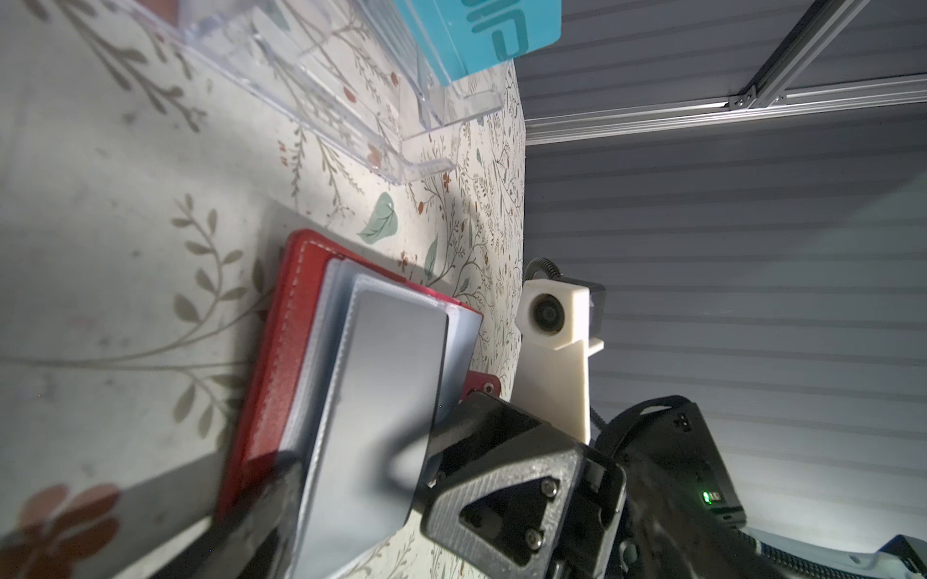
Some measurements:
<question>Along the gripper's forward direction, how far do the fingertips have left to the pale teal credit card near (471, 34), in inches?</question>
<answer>Around 3.7 in</answer>
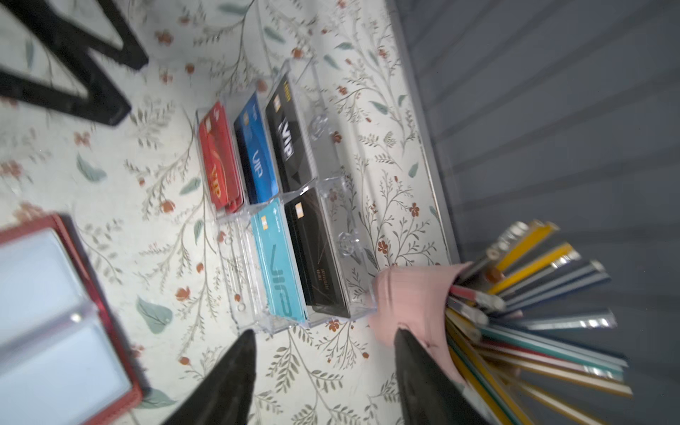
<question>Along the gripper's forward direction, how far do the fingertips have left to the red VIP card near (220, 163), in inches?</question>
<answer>Around 5.9 in</answer>
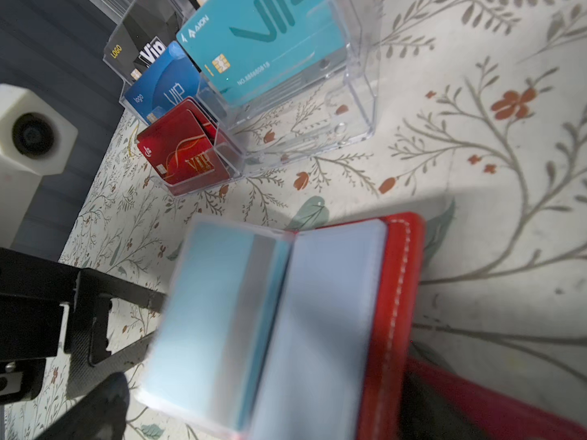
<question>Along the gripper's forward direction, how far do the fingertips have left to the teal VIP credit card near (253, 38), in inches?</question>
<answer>Around 4.8 in</answer>
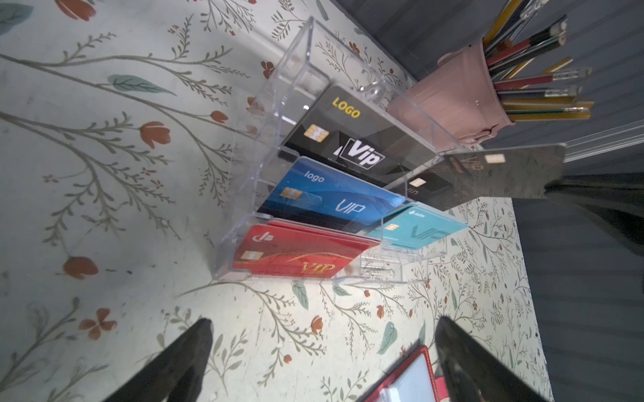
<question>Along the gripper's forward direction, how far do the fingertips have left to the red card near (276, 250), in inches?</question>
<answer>Around 1.7 in</answer>
